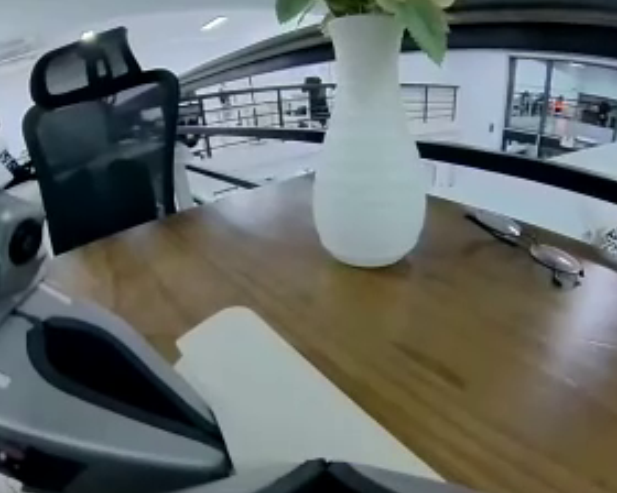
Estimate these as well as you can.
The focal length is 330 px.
Along the camera's viewing axis, the black office chair near (95, 135) is 85.5 cm out.
In camera coordinates, the surface at (470, 377) has a depth of 16.9 cm.
The surface at (455, 25) lies at a distance from the black office chair near (95, 135) of about 91.0 cm.
Measured from the camera, the farther of the surface at (65, 126) and the surface at (455, 25) is the surface at (65, 126).
Along the camera's viewing axis, the surface at (600, 366) is 15.8 cm out.
Looking through the camera, the surface at (56, 390) is about 8.8 cm away.
The range from the camera to the surface at (45, 491) is 7.2 cm.
The surface at (336, 375) appears at a camera distance of 18.2 cm.
